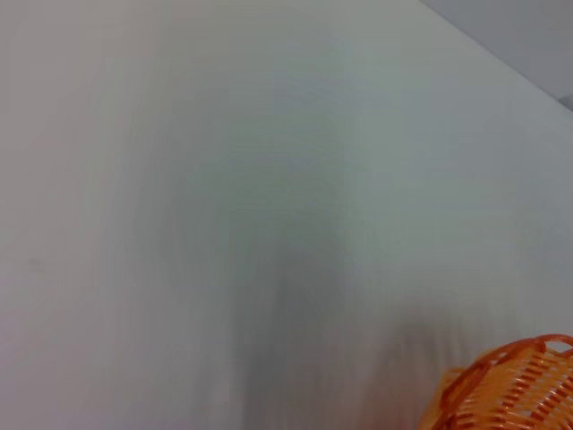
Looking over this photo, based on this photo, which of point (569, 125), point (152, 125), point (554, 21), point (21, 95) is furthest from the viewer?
point (569, 125)

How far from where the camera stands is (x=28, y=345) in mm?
149

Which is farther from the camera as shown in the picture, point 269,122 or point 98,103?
point 269,122

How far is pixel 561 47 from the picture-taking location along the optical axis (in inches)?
16.36

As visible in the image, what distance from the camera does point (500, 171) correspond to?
367 millimetres

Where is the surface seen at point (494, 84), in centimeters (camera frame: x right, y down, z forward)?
(15.8, -9.8, 40.5)

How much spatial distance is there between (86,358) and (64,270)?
0.086 feet

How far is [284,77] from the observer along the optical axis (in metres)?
0.25

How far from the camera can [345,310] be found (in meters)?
0.23

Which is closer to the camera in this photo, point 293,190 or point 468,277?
point 293,190

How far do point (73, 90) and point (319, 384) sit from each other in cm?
13.8

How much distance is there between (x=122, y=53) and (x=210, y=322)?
0.10 m

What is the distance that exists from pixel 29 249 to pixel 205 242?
0.195ft

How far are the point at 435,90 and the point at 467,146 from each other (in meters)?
0.04

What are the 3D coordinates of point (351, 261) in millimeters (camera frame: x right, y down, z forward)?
(32, 19, 244)

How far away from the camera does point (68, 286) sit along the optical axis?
0.527 ft

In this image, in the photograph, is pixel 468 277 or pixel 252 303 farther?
pixel 468 277

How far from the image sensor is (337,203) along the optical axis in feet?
0.82

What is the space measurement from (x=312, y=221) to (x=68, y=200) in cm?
10.4

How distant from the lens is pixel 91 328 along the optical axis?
16.1cm

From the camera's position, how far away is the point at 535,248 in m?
0.36

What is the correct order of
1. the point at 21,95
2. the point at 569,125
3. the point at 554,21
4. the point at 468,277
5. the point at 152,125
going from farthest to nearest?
the point at 569,125, the point at 554,21, the point at 468,277, the point at 152,125, the point at 21,95

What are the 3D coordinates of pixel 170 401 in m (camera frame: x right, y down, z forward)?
(-0.034, 0.057, 0.170)
